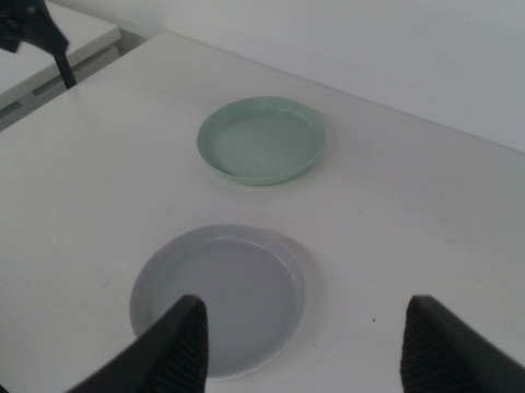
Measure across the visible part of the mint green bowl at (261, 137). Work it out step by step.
Actual span ≈ 17.9 cm
Edges: (197, 141), (324, 141)
Span in the image = 324 − 197 = 127 px
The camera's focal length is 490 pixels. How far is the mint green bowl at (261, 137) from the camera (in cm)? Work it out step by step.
Distance = focal length × actual span / span in the image = 490 × 17.9 / 127 = 69.1 cm
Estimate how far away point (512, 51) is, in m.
0.589
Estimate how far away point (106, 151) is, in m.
0.716
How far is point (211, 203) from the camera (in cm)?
63.2
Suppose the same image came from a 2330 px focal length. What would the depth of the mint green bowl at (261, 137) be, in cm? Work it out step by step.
Distance = focal length × actual span / span in the image = 2330 × 17.9 / 127 = 328.4 cm
